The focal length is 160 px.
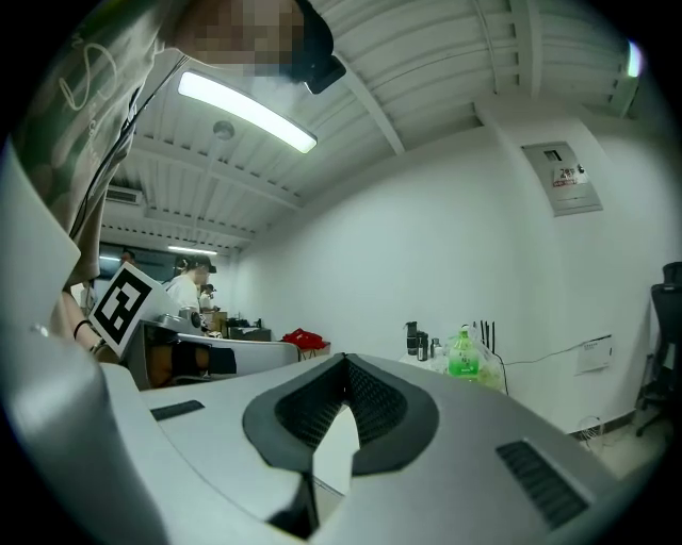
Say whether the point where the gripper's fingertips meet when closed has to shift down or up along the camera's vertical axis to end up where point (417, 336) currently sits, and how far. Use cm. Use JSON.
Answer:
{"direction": "down", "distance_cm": 35.0}

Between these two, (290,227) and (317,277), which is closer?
(317,277)

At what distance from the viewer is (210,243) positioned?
3.622m

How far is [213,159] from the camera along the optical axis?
1.388 m

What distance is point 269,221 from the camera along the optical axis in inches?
117.54

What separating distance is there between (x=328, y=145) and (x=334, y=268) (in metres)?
1.441

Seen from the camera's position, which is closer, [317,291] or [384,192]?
[384,192]

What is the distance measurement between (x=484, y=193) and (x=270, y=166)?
234.6 cm

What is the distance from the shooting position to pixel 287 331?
2.334m

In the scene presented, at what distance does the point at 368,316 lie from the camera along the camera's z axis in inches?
60.59

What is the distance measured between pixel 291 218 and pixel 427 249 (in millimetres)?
2177

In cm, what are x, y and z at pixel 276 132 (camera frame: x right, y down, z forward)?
(-56.6, -118.8, 100.1)

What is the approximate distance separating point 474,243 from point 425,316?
0.691m

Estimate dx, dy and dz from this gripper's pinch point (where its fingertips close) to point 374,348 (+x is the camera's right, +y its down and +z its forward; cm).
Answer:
(28.3, 63.2, 135.7)

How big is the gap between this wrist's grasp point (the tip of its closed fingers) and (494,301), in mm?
1334

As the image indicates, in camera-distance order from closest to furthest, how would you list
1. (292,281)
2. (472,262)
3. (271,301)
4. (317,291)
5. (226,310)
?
(472,262)
(317,291)
(292,281)
(271,301)
(226,310)

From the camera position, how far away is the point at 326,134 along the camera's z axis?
55.12 inches

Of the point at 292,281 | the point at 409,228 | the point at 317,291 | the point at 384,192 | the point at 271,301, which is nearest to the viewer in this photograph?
the point at 409,228

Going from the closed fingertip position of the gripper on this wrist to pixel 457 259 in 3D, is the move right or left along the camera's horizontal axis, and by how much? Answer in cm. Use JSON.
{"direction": "right", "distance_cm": 86.6}

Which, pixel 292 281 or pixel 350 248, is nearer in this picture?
pixel 350 248

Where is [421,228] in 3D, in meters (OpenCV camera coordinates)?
(0.652, -0.422, 1.287)

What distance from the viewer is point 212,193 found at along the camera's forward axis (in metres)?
1.999

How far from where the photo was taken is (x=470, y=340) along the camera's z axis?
46.9 cm

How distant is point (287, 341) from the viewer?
5.487 ft

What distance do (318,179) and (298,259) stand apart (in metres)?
1.171

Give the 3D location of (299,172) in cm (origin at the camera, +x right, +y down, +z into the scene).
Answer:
(-61.3, -140.1, 190.6)

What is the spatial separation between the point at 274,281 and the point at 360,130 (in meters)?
2.499
